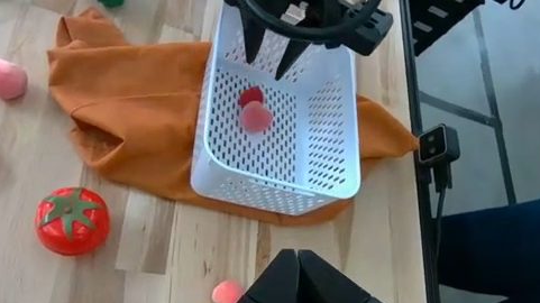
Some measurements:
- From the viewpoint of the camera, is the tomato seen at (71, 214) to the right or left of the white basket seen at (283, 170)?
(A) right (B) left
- B
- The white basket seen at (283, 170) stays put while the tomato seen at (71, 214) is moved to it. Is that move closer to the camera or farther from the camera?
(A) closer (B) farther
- B
